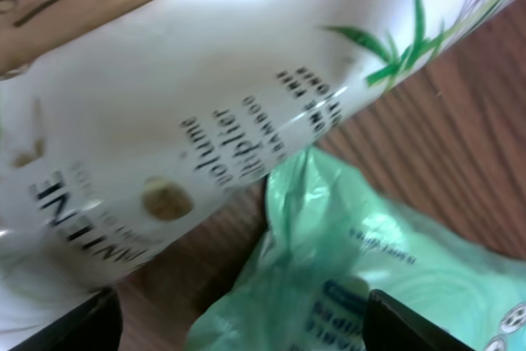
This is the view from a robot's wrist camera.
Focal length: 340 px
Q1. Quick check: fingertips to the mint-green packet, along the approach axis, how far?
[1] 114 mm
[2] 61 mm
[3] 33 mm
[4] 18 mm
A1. [4] 18 mm

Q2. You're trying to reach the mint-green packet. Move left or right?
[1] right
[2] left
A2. [1] right

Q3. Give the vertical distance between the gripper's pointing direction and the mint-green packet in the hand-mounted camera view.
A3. up by 10 mm

